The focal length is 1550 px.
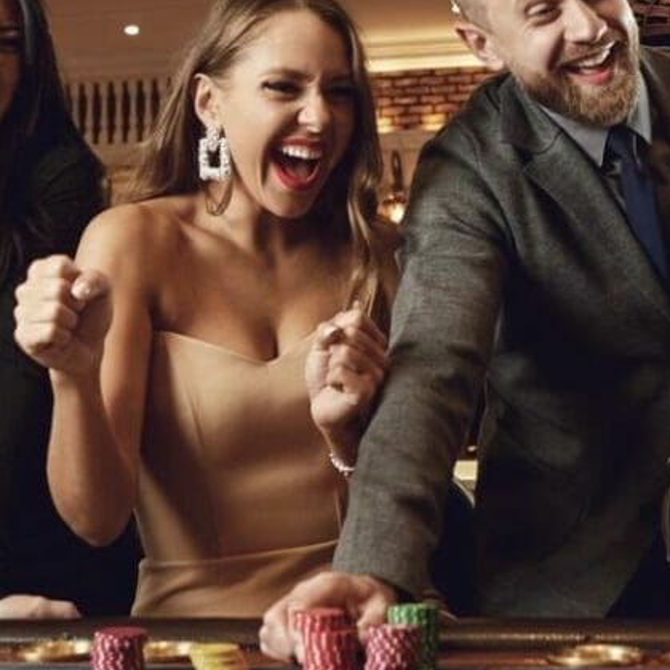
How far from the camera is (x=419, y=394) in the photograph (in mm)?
2097

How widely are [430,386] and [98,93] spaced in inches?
389

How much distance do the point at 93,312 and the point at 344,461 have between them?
444 millimetres

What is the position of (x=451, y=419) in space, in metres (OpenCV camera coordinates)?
(0.16, 0.11, 2.09)

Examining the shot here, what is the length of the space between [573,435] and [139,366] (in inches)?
26.5

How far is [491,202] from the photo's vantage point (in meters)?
2.33

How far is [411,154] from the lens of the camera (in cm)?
1125

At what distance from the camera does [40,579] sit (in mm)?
2356

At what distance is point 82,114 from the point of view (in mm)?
11623

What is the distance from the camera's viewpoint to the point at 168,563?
8.00 ft

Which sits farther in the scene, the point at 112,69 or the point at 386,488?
the point at 112,69

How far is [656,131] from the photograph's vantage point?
2403 mm

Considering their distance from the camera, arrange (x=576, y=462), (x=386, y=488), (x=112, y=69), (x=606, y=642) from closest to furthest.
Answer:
1. (x=606, y=642)
2. (x=386, y=488)
3. (x=576, y=462)
4. (x=112, y=69)

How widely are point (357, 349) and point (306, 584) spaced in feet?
1.53

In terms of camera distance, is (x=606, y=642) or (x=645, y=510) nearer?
(x=606, y=642)

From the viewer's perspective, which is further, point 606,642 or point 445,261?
point 445,261

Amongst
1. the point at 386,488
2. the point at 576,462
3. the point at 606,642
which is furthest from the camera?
the point at 576,462

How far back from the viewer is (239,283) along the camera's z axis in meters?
2.54

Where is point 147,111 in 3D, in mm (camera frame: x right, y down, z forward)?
(-1431, -1708, 11676)

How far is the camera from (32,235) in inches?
98.5

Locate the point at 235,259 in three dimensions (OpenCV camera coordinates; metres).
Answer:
(-0.16, -0.12, 2.55)

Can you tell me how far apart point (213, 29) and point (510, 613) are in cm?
102

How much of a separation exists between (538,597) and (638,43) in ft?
2.95
